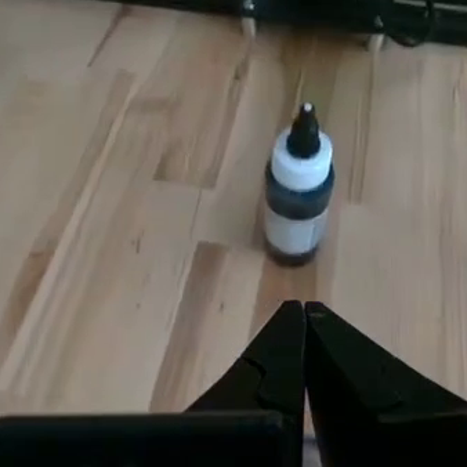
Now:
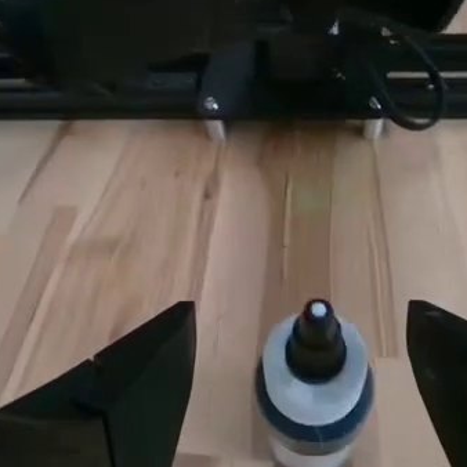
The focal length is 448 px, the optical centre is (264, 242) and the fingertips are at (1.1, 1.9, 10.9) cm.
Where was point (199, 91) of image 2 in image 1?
out of view
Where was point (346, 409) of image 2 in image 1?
[318, 181]
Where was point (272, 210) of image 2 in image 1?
[286, 96]
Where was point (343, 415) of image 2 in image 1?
[316, 185]
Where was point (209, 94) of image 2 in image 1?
out of view
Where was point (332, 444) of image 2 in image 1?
[309, 206]
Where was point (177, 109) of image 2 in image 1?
[218, 5]
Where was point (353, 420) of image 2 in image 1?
[321, 193]
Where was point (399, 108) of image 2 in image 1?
[398, 27]
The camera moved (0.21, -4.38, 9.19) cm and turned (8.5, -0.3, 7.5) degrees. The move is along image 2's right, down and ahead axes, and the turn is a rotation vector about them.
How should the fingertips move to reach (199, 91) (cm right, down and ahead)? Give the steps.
In image 1: out of view, so can't triangulate
Estimated depth ≈ 30.4 cm
Right of the camera = (x - centre x) × depth / focal length = (199 - 264) × 30.4 / 448 = -4.4 cm
Down from the camera = (y - centre y) × depth / focal length = (91 - 242) × 30.4 / 448 = -10.2 cm
From the fingertips = (right, down, depth) - fingertips = (-4.4, -10.2, 30.4) - (1.1, 1.9, 10.9) = (-5.5, -12.1, 19.5) cm
If I closed now, would that point be between the fingertips? no
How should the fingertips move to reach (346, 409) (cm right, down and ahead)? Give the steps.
In image 1: (318, 181)
Lens distortion: small
Without the rotation = (318, 181) rotated by (-8.5, 0.3, -7.5) degrees = (316, 241)
Parallax in y = 241 - 409 = -168 px
Pixels from centre = 241 - 242 = -1 px
Depth = (focal length × move down - pixels from centre × move ahead) / parallax = (448 × (-4.38) - (-1) × 9.19) / (-168) = (-1962.24 - (-9.19)) / (-168) = -1953.05 / (-168) = 11.6 cm
Right of the camera = (x - centre x) × depth / focal length = (346 - 264) × 11.6 / 448 = 2.1 cm
Down from the camera = (y - centre y) × depth / focal length = (409 - 242) × 11.6 / 448 = 4.3 cm
From the fingertips = (right, down, depth) - fingertips = (2.1, 4.3, 11.6) - (1.1, 1.9, 10.9) = (1.0, 2.4, 0.7) cm
If I closed now, would that point be between the fingertips? no
